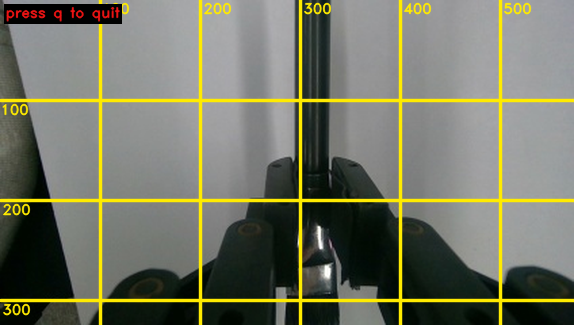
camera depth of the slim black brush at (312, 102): 85 mm
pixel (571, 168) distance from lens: 162 mm
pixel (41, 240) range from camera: 251 mm
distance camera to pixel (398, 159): 157 mm
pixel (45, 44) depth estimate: 140 mm
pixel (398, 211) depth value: 163 mm
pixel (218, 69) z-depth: 146 mm
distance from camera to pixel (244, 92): 148 mm
